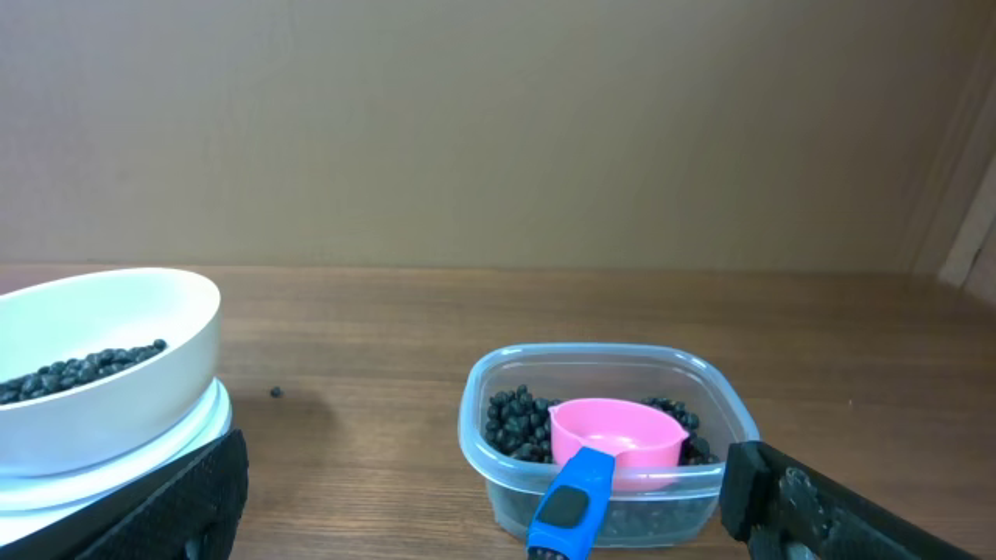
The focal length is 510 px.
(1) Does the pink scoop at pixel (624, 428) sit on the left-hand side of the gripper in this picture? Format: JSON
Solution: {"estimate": false}
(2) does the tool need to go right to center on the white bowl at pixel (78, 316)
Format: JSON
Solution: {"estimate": false}
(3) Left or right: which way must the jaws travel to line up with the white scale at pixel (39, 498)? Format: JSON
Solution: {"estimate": "left"}
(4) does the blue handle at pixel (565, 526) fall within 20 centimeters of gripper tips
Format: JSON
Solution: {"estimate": true}
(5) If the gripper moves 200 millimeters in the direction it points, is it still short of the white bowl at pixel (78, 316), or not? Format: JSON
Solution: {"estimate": true}
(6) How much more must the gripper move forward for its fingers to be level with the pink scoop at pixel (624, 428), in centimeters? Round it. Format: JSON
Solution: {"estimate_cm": 17}
